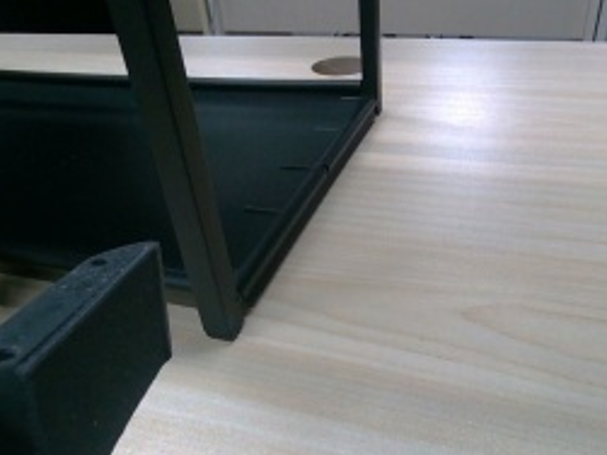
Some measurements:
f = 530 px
Q1. How far off is the spot at pixel [238, 347] from whoever took this picture?
A1. Looks like 13.5 cm.

Q2. dist the spot at pixel [288, 451] to the spot at pixel [238, 347]?
A2. About 3.3 cm, straight-line.

Q3. How far is the spot at pixel [274, 8] from me, looking through this camera?
A3. Depth: 126.1 cm.

Q4. Is the spot at pixel [489, 131] nearer to the camera than the spot at pixel [596, 255], or the other way round?
A4. The spot at pixel [596, 255] sits closer.

Q5. Find the depth of the spot at pixel [175, 211].
A5. It's about 11.5 cm away.

Q6. What's the depth of the spot at pixel [214, 262] in this frame?
A6. 12.3 cm.

Q7. For this image, determine the depth of the spot at pixel [288, 451].
A7. 10.9 cm, roughly.

